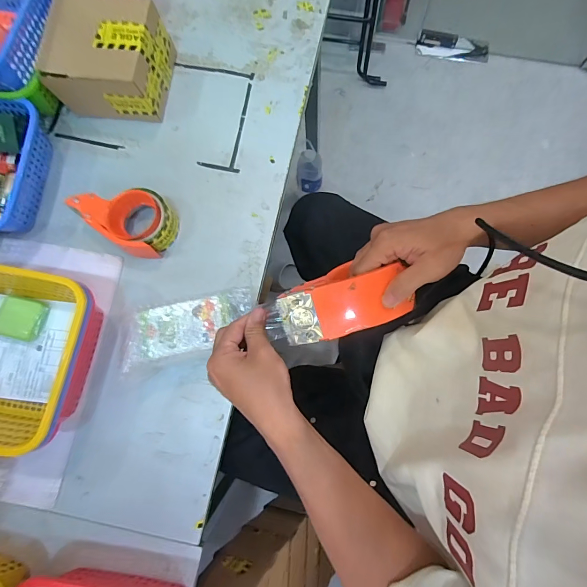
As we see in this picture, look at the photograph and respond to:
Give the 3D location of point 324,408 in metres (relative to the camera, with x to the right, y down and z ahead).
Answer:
(0.051, 0.181, 0.551)

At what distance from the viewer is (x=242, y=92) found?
0.618 m

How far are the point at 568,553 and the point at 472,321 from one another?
0.172 meters

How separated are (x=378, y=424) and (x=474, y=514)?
0.185m

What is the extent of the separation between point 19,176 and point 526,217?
0.716m

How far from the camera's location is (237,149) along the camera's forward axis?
59.5 cm

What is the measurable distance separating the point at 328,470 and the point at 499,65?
1.814 metres

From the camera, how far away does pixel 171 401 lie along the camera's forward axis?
1.769ft

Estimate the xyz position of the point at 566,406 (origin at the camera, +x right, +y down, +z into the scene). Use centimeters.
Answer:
(15.8, 6.5, 19.0)

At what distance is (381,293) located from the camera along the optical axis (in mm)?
349

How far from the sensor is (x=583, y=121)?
134.3 centimetres

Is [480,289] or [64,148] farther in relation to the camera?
[64,148]

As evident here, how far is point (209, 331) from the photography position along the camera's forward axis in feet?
1.570

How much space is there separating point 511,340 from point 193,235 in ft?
1.602

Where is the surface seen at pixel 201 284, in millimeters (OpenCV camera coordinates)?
(-147, -17, 572)

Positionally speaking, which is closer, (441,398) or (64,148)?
(441,398)

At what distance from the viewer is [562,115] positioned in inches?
53.20

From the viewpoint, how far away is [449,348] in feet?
1.060

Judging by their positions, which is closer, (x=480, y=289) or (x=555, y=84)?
(x=480, y=289)

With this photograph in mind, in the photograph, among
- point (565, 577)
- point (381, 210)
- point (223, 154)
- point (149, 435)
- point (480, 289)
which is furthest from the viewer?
point (381, 210)

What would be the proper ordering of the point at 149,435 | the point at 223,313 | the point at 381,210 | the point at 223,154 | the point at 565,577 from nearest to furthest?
the point at 565,577 < the point at 223,313 < the point at 149,435 < the point at 223,154 < the point at 381,210

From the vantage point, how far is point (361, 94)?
1.422 m

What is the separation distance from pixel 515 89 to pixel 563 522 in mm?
1779
